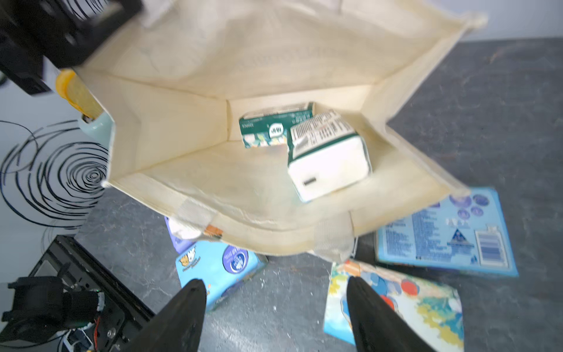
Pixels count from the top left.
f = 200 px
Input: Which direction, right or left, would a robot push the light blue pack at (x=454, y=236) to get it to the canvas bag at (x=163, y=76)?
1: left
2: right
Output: 1
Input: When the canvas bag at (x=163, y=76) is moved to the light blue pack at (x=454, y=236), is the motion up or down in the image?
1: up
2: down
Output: 2
